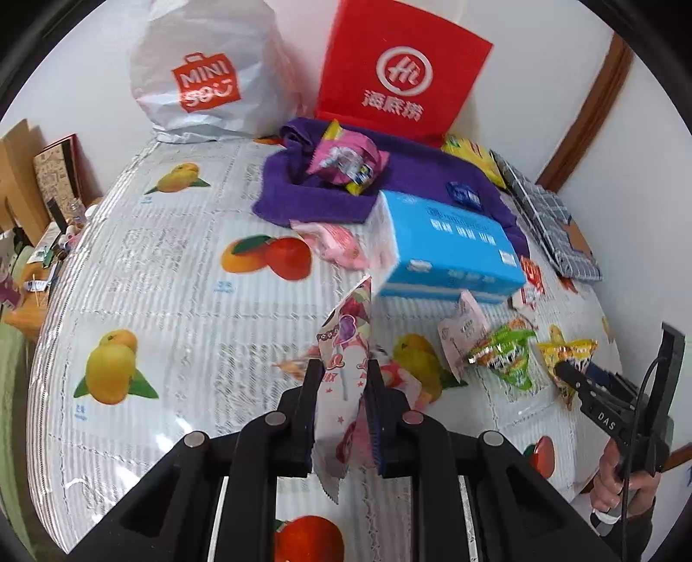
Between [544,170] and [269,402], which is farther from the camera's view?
[544,170]

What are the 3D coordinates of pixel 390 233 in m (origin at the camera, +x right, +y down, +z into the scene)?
(0.039, -0.054, 0.205)

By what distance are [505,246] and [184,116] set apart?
17.76 inches

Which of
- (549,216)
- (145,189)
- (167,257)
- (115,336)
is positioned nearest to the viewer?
(115,336)

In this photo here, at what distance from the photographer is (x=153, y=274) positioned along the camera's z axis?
7.57 inches

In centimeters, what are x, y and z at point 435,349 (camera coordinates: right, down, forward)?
(8.2, 4.2, 21.9)

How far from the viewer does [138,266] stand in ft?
0.63

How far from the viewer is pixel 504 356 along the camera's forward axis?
19.0 centimetres

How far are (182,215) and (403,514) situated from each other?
1.096 ft

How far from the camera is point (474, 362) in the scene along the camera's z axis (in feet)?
0.66

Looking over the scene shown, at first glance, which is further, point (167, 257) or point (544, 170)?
point (544, 170)

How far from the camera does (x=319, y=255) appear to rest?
238 millimetres

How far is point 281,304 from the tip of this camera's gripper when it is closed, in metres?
0.10

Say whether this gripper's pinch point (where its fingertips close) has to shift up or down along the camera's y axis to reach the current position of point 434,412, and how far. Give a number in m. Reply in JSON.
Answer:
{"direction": "down", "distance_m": 0.052}

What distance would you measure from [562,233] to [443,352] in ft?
1.62

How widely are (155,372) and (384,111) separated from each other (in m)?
0.44

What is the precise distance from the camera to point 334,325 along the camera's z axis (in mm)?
131

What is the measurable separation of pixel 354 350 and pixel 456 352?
13.3cm

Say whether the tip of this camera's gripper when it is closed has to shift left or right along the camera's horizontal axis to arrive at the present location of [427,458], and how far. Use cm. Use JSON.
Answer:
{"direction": "right", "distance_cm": 2.3}

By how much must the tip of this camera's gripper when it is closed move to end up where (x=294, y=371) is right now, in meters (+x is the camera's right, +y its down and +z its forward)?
(-0.034, 0.015, 0.052)

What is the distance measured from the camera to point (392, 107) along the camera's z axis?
0.33 meters

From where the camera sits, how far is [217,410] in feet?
0.50

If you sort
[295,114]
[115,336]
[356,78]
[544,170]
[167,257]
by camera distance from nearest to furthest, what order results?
[115,336]
[167,257]
[356,78]
[295,114]
[544,170]

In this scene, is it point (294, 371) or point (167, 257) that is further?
point (167, 257)

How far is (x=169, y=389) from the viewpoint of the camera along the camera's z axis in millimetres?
150

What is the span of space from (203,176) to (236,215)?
0.311 feet

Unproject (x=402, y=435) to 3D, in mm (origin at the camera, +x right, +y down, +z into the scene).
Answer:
(19, 42, 73)
